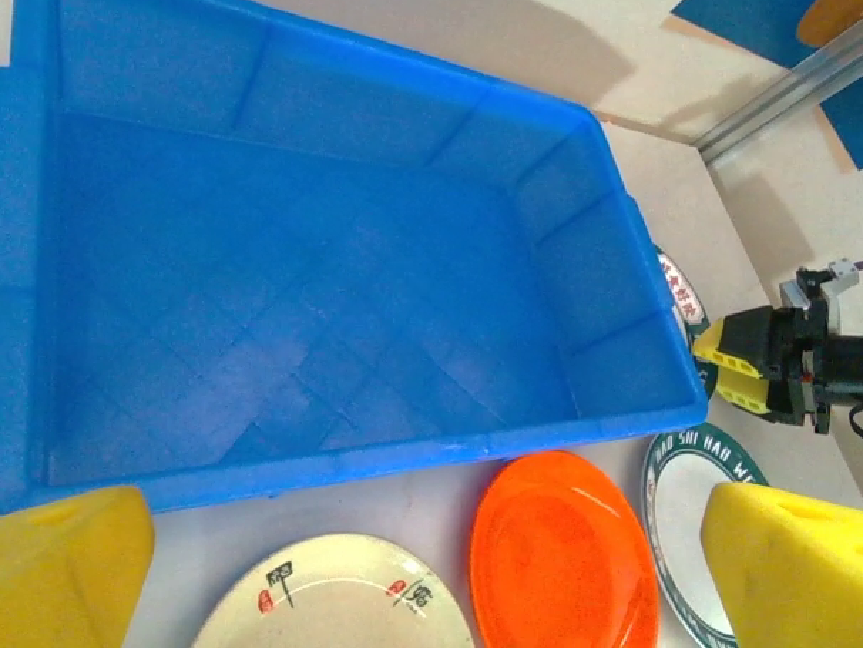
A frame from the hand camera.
If the fingertips moved straight toward the blue plastic bin at (284,252) and could travel 190 mm, would they reach it?
Options: No | Yes
Answer:
No
In the image, should the blue plastic bin at (284,252) move up or down to reach the cream plate at (335,590)?
Options: down | up
Answer:
down
Without touching the camera, which way should the orange plate at (563,573) be moved sideways so that it's centred horizontally in the frame?
Options: left | right
Answer:
left
